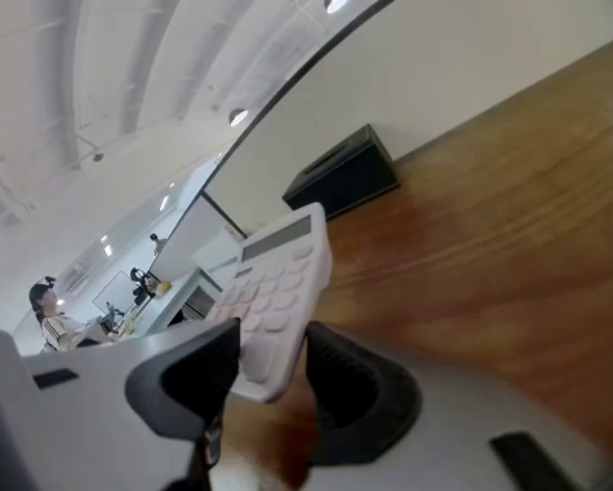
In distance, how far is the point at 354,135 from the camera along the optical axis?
1.116ft

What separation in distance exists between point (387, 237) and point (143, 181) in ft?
14.352

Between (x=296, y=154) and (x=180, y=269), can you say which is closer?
(x=296, y=154)

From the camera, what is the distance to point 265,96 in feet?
15.568

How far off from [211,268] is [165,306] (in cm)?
38.1

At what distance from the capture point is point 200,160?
3933mm

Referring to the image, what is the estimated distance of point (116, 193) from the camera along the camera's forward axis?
96.91 inches

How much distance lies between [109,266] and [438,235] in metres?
5.415

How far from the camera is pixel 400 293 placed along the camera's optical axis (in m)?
0.181

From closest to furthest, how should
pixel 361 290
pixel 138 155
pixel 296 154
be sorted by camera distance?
pixel 361 290 < pixel 296 154 < pixel 138 155

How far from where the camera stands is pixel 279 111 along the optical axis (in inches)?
14.32

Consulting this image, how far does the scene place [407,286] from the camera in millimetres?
182

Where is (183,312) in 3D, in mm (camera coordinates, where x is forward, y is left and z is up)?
(2023, 1437, -839)

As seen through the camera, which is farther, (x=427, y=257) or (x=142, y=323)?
(x=142, y=323)

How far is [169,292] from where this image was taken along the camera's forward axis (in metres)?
1.055

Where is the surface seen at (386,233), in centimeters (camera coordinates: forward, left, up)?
(25.5, -10.6, 1.5)

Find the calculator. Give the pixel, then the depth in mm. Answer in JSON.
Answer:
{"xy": [279, 279], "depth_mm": 129}

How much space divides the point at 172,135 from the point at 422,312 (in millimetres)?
5093
